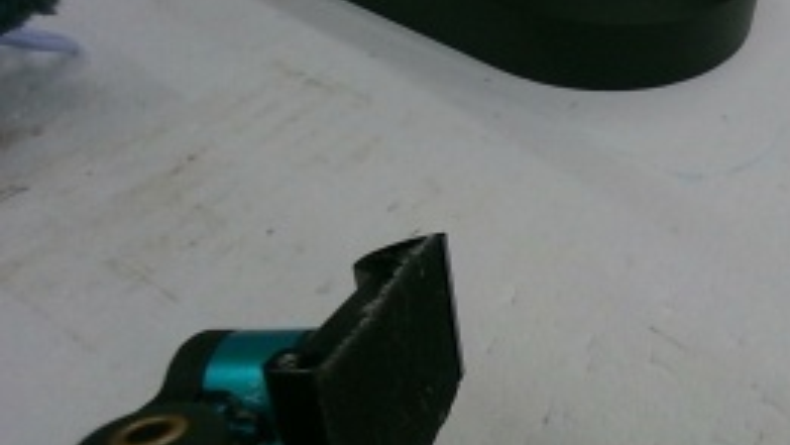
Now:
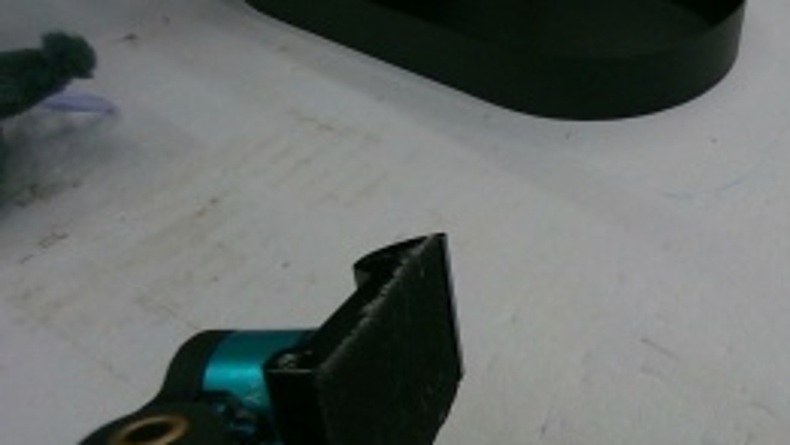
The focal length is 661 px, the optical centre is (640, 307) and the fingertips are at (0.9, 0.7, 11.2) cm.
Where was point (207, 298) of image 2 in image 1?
[184, 264]
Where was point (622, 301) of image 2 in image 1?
[629, 286]
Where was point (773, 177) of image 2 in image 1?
[786, 160]
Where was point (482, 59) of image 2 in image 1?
[485, 18]
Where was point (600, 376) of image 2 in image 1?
[606, 366]
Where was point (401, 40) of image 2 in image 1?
out of view
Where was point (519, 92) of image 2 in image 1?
[522, 55]
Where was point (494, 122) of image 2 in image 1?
[495, 87]
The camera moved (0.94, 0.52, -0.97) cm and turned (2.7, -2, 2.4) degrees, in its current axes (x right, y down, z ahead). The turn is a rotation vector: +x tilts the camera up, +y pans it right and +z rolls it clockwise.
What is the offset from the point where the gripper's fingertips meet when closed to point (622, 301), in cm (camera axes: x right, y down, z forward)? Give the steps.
Same point in image 1: (629, 286)
Lens distortion: small
With the camera's turn undone = (629, 286) rotated by (-2.7, 2, -2.4) degrees = (652, 317)
Shift in x = 652 − 622 = 30 px
Pixels from centre = 652 − 640 = 12 px
Depth = (focal length × move right − pixels from centre × move ahead) / shift = (661 × 0.94 − 12 × (-0.97)) / 30 = (621.34 − (-11.64)) / 30 = 632.98 / 30 = 21.1 cm
Right of the camera = (x − centre x) × depth / focal length = (622 − 640) × 21.1 / 661 = -0.6 cm
Down from the camera = (y − centre y) × depth / focal length = (301 − 307) × 21.1 / 661 = -0.2 cm
From the fingertips = (right, down, depth) − fingertips = (-0.6, -0.2, 21.1) − (0.9, 0.7, 11.2) = (-1.5, -0.9, 9.9) cm
Between the fingers? no
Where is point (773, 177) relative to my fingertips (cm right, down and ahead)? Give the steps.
Same point in image 1: (786, 160)
Lens distortion: small
With the camera's turn undone = (786, 160) rotated by (-2.7, 2, -2.4) degrees = (803, 185)
Shift in x = 803 − 773 = 30 px
Pixels from centre = 803 − 640 = 163 px
Depth = (focal length × move right − pixels from centre × move ahead) / shift = (661 × 0.94 − 163 × (-0.97)) / 30 = (621.34 − (-158.11)) / 30 = 779.45 / 30 = 26.0 cm
Right of the camera = (x − centre x) × depth / focal length = (773 − 640) × 26.0 / 661 = 5.2 cm
Down from the camera = (y − centre y) × depth / focal length = (177 − 307) × 26.0 / 661 = -5.1 cm
From the fingertips = (right, down, depth) − fingertips = (5.2, -5.1, 26.0) − (0.9, 0.7, 11.2) = (4.3, -5.8, 14.8) cm
Between the fingers? no
